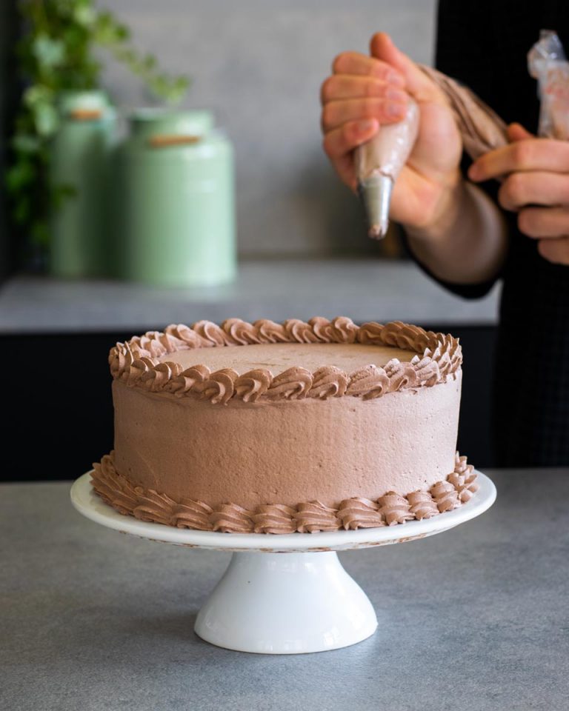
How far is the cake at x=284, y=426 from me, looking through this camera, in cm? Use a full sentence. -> The camera is separated from the cake at x=284, y=426 by 100.9 centimetres.
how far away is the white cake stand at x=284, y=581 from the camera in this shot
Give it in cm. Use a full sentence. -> The depth of the white cake stand at x=284, y=581 is 105.8 centimetres.
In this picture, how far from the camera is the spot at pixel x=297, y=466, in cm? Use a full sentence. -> From where the picture was taken, the spot at pixel x=297, y=466 is about 101.1 centimetres away.
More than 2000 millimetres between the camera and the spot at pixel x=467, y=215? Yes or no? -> no
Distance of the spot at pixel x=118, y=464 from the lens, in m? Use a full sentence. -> Measured from the camera, the spot at pixel x=118, y=464 is 1.076 metres away.
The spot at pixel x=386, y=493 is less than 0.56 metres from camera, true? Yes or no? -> no
